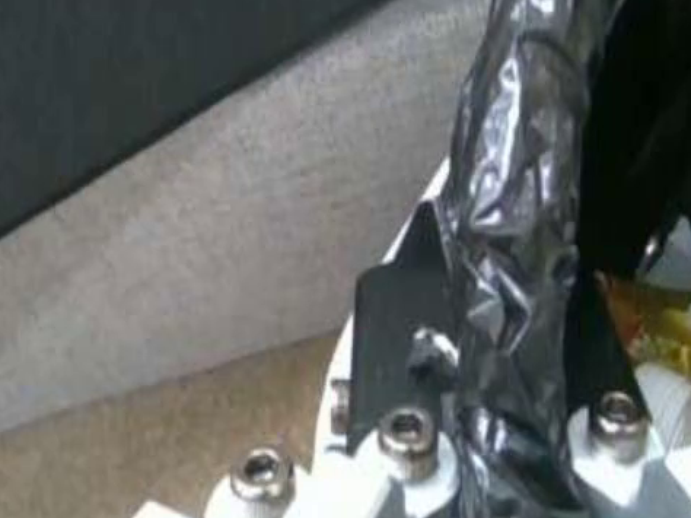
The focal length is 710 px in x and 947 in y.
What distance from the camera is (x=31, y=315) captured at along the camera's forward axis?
36.9cm

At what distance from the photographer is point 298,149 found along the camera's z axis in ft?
1.00

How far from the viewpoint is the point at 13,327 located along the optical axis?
0.38 metres

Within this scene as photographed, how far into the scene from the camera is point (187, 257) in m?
0.34

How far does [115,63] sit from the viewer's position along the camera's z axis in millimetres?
264

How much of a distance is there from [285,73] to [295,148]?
29 mm

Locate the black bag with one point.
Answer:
(510, 285)

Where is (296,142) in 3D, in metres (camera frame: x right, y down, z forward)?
(-0.021, -0.037, 0.304)

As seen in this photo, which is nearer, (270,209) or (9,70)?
(9,70)

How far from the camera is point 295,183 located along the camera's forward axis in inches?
12.48

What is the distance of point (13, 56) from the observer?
0.25 m

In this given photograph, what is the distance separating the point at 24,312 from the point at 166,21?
17.2 cm

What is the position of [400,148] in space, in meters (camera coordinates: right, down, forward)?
(0.024, -0.036, 0.311)

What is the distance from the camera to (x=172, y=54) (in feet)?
0.88

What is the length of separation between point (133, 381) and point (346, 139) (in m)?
0.18

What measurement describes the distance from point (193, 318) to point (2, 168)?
119 millimetres
